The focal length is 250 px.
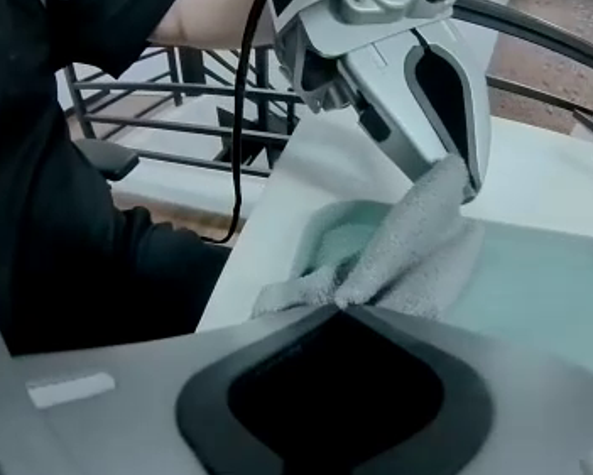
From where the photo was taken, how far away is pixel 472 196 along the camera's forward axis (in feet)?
0.39

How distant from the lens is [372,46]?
0.10 metres

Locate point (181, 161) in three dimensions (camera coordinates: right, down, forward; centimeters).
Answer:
(-54.0, -32.9, 112.4)

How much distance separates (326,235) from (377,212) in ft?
0.12

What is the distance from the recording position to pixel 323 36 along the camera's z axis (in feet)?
0.30

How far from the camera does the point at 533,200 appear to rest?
0.17 metres

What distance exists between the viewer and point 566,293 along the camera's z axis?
11.2 centimetres

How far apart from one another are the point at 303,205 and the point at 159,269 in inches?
10.48

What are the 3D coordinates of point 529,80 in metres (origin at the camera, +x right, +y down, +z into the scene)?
(3.231, -2.077, 2.177)

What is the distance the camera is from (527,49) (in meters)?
2.05

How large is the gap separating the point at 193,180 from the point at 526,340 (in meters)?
1.31

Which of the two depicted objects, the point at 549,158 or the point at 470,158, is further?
the point at 549,158

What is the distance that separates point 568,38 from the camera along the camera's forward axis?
0.32 m

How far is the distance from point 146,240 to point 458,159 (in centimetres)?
39.1

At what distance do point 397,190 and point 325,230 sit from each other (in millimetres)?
70

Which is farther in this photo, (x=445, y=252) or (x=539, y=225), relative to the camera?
(x=539, y=225)

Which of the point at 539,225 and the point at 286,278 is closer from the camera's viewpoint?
the point at 286,278

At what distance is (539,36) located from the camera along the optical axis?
36.0 cm

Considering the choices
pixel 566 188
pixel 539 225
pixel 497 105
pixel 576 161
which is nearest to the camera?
pixel 539 225

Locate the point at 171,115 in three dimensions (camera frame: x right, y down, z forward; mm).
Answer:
(-869, -769, 1543)

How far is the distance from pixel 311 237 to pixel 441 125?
9.5cm

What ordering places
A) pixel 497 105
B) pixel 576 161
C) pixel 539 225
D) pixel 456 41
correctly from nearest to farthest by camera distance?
pixel 456 41 → pixel 539 225 → pixel 576 161 → pixel 497 105

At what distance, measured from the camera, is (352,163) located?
0.20m
